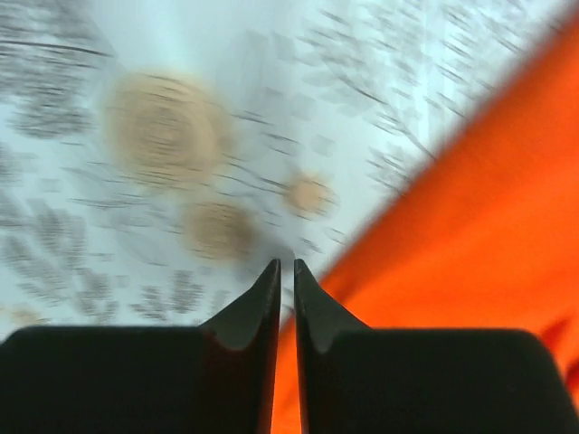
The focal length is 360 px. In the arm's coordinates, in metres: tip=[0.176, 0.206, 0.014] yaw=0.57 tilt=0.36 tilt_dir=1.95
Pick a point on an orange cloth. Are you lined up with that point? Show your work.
Orange cloth: pixel (475, 249)
Spot straight below the gripper: (286, 261)
Gap right in the image ≈ 0.081 m
Gap up in the image ≈ 0.005 m
Image right, in the arm's axes = (cos(yaw), sin(yaw)) = (cos(0.57), sin(0.57)) = (0.842, 0.540)
Image up, in the arm's axes = (-sin(yaw), cos(yaw)) = (-0.540, 0.842)
Move = gap right · image right + gap up · image up = 0.081 · (0.842, 0.540) + 0.005 · (-0.540, 0.842) = (0.066, 0.048) m
Target = tip + move = (0.176, 0.206) + (0.066, 0.048) = (0.242, 0.254) m
Distance to move = √(0.066² + 0.048²) = 0.082 m
Lined up (within 0.02 m)? 0.082 ≥ 0.02, so no
